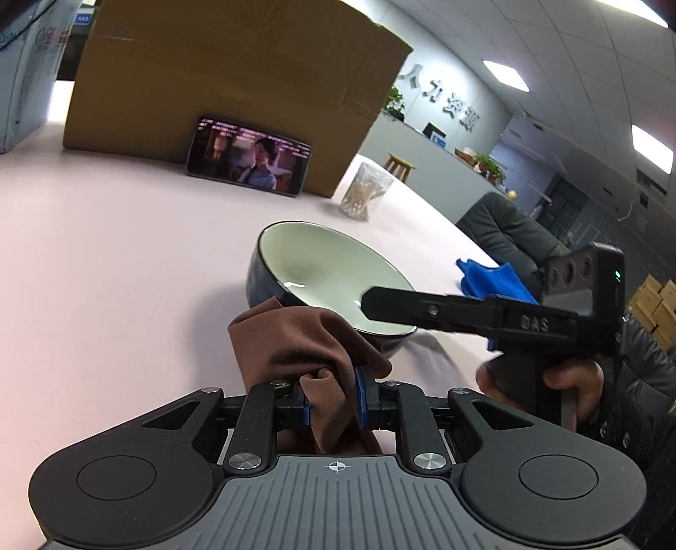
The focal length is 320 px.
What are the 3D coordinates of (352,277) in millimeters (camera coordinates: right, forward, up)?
(12, 268, 14)

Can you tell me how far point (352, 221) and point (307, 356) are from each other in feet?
1.280

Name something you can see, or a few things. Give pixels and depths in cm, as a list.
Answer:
- cardboard box [237, 85]: 32.6 cm
- pink table [106, 262]: 18.2 cm

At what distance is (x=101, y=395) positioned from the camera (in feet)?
0.384

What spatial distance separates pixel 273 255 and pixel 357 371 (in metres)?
0.136

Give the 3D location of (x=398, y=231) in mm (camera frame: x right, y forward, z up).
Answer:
(111, 565, 113)

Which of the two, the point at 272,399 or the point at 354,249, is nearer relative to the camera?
the point at 272,399

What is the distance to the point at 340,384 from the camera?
122mm

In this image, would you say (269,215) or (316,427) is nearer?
(316,427)

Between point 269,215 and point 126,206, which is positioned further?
point 269,215

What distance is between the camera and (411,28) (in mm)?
3395

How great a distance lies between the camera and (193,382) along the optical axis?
15.4 centimetres

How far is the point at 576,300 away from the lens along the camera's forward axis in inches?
7.26

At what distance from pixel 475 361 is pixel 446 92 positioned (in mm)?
5535

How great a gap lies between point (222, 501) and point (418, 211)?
2.841 feet

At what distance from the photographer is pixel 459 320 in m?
0.149

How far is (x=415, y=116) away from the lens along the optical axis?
445.5cm

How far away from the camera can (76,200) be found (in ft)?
0.688
